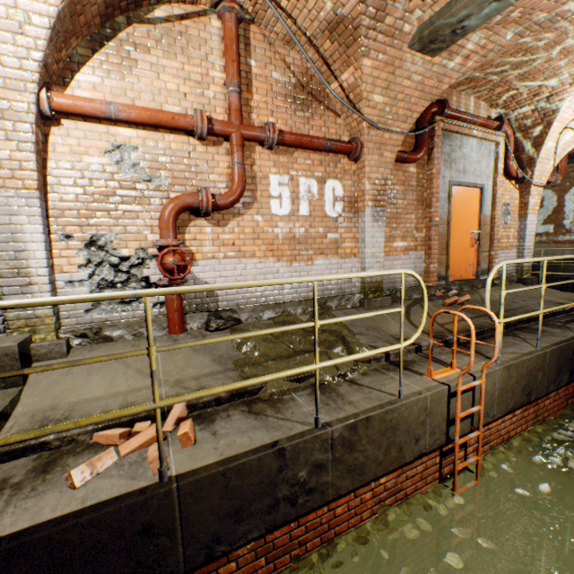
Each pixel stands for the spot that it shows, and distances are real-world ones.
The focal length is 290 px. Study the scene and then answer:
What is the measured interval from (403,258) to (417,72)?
311 cm

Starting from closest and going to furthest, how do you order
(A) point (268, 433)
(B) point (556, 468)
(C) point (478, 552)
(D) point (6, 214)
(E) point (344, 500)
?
1. (A) point (268, 433)
2. (E) point (344, 500)
3. (D) point (6, 214)
4. (C) point (478, 552)
5. (B) point (556, 468)

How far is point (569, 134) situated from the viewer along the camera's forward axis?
22.3ft

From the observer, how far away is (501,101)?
6.39 meters

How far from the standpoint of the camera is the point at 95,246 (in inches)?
139

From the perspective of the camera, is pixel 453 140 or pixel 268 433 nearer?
pixel 268 433

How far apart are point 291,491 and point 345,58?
5.28 metres

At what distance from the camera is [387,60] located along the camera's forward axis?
4.08m

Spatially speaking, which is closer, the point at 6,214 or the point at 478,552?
the point at 6,214

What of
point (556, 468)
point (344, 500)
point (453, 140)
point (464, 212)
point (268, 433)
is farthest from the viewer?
point (464, 212)

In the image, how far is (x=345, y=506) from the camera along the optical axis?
2.74 metres

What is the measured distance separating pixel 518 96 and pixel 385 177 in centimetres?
397

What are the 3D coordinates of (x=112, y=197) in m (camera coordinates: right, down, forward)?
(-2.16, -1.11, 3.56)

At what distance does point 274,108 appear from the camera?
14.3ft

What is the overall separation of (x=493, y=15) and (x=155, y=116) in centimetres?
430

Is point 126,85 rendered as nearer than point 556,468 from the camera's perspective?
Yes

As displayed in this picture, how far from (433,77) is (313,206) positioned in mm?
2710

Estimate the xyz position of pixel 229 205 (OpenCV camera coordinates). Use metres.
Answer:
(-0.81, -1.14, 4.03)

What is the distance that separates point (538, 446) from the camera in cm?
445

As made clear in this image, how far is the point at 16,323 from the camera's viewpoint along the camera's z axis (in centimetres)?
313

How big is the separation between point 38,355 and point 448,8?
623cm

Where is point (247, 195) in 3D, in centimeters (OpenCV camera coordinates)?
(-59, -137, 431)

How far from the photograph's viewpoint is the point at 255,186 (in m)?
4.35
